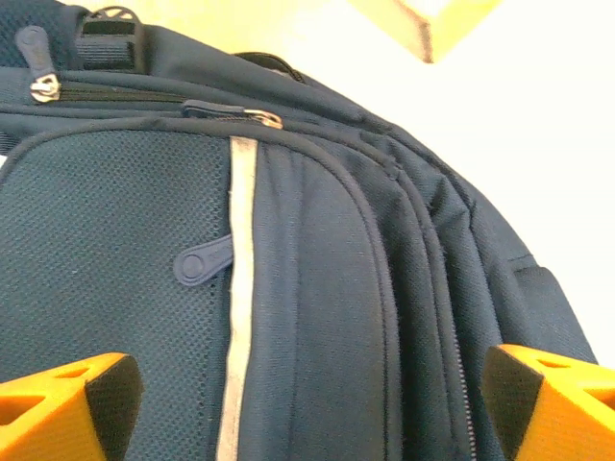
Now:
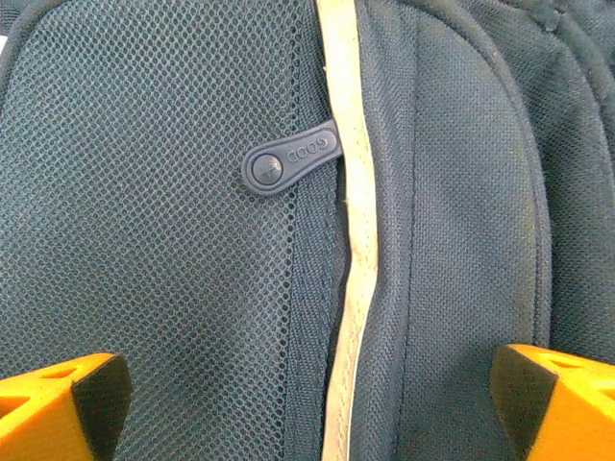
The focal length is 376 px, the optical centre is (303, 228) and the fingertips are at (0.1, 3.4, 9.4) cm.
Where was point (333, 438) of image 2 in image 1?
out of view
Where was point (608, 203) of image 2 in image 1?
[429, 297]
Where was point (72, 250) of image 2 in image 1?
[38, 330]
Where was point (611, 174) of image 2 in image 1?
[430, 278]
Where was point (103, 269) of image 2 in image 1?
[63, 345]
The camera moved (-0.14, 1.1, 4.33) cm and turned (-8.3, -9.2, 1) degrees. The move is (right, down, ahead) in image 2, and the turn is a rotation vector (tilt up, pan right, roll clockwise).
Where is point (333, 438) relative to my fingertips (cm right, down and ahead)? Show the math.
In image 1: out of view, so can't triangulate
Estimated depth ≈ 9.2 cm
Right of the camera = (x − centre x) × depth ÷ focal length = (333 − 303) × 9.2 ÷ 376 = 0.7 cm
Down from the camera = (y − centre y) × depth ÷ focal length = (438 − 228) × 9.2 ÷ 376 = 5.1 cm
Offset = (right, down, depth) − fingertips = (0.7, 5.1, 9.2) − (0.1, 3.4, 9.4) = (0.6, 1.7, -0.2) cm
Between the fingers? maybe
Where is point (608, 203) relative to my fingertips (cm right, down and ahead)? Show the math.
In image 1: (429, 297)
Lens distortion: small
Corrected for the turn = (429, 297) rotated by (8.3, 9.2, -1) degrees = (499, 242)
Disparity in x = 499 − 608 = -109 px
Pixels from centre = 499 − 303 = 196 px
Depth = (focal length × move right − pixels from centre × move ahead) ÷ disparity = (376 × (-0.14) − 196 × 4.33) ÷ (-109) = (-52.64 − 848.68) ÷ (-109) = -901.32 ÷ (-109) = 8.3 cm
Right of the camera = (x − centre x) × depth ÷ focal length = (608 − 303) × 8.3 ÷ 376 = 6.7 cm
Down from the camera = (y − centre y) × depth ÷ focal length = (203 − 228) × 8.3 ÷ 376 = -0.6 cm
Offset = (right, down, depth) − fingertips = (6.7, -0.6, 8.3) − (0.1, 3.4, 9.4) = (6.6, -4.0, -1.1) cm
Between the fingers? no
